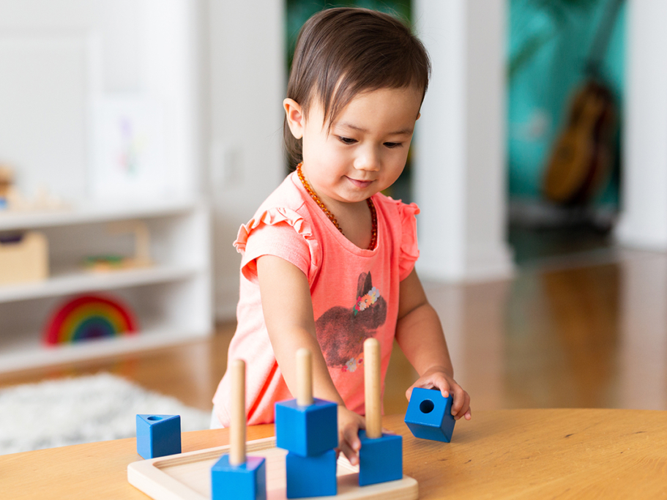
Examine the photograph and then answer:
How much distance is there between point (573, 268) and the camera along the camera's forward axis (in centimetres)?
378

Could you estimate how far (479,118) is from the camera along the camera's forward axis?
11.9 ft

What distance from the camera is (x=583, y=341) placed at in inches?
103

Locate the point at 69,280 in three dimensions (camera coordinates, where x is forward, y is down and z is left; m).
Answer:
(2.51, 0.09, 0.81)

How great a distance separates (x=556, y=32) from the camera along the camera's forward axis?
528 centimetres

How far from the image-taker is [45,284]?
96.8 inches

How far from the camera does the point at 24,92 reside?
2694 millimetres

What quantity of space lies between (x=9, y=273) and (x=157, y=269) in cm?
46

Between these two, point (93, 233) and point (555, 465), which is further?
point (93, 233)

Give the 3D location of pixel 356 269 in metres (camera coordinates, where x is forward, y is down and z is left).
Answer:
(0.87, 0.02, -0.02)

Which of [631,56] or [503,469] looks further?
[631,56]

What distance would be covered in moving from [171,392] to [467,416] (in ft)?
4.94

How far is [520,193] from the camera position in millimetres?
5593

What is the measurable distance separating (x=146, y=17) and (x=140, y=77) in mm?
211

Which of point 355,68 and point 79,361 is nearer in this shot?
point 355,68

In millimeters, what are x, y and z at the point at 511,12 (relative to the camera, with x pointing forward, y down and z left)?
(5352, -1550, -1162)

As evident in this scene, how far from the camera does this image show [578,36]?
5.23 meters

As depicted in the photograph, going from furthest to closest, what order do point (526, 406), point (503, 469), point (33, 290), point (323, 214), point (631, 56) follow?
point (631, 56), point (33, 290), point (526, 406), point (323, 214), point (503, 469)

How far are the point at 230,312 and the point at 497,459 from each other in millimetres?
2362

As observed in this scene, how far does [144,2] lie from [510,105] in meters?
3.21

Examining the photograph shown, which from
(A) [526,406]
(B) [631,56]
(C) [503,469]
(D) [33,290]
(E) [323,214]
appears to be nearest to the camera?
(C) [503,469]

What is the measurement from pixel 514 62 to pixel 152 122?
10.7 feet

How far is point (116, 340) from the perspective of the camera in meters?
2.60
